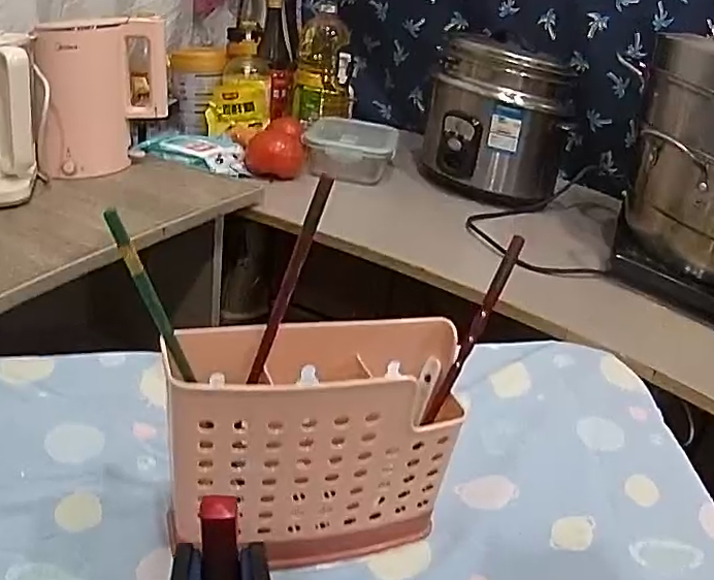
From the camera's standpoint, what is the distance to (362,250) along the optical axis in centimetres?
81.5

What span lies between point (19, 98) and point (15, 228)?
0.17 m

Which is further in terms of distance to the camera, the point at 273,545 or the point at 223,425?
the point at 273,545

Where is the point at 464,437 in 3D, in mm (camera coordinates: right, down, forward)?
(94, 121, 528)

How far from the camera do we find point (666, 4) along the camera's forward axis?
100.8cm

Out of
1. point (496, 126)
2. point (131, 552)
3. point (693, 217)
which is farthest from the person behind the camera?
point (496, 126)

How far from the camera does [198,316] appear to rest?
0.98 metres

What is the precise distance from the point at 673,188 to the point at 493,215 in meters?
0.30

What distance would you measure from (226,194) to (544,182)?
0.54 m

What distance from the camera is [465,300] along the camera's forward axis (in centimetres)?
80.1

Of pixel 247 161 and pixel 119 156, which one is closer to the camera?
pixel 119 156

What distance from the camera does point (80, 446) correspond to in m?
0.44

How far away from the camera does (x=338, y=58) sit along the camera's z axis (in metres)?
1.16

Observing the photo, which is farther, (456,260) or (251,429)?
(456,260)

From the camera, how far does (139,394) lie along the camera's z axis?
0.51m

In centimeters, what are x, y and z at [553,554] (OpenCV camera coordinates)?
(15.3, 18.6, 42.7)

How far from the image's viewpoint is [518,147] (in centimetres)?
99.0

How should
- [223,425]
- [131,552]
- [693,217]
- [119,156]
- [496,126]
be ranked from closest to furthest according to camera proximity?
1. [223,425]
2. [131,552]
3. [693,217]
4. [119,156]
5. [496,126]

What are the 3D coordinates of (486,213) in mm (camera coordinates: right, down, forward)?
(211, -127, 1014)

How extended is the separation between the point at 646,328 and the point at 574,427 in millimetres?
282

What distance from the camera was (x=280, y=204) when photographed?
901 mm

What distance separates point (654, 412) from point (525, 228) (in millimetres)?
461

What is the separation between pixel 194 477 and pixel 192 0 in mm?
1105
